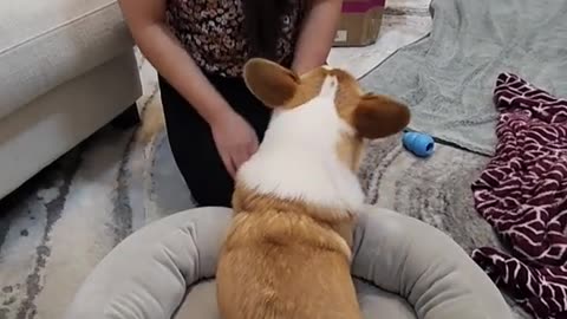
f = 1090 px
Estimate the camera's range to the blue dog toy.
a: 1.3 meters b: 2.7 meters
b
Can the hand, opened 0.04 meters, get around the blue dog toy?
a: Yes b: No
b
